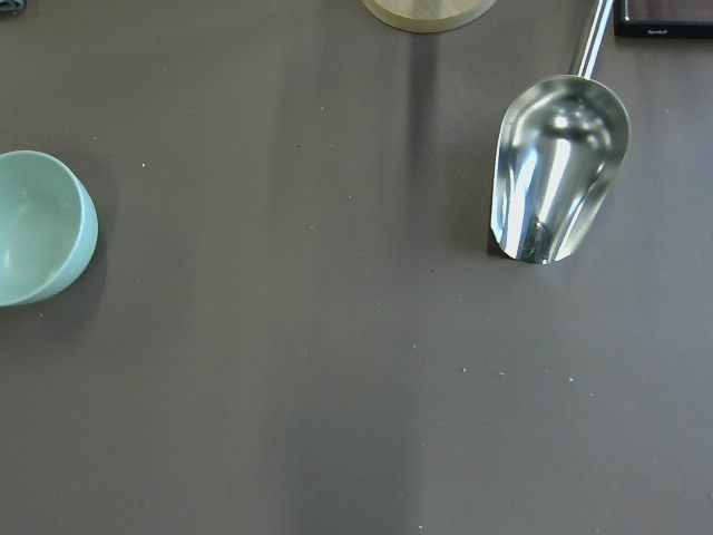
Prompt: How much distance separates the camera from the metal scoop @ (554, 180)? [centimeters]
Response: Looks like 41.6 cm.

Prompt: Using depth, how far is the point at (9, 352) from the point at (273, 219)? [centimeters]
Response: Around 26.3 cm.

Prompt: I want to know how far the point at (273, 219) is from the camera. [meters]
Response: The point at (273, 219) sits about 0.458 m away.

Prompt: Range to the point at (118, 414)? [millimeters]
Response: The depth is 432 mm.

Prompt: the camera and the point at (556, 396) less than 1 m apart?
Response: yes

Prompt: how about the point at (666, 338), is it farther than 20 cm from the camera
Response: yes

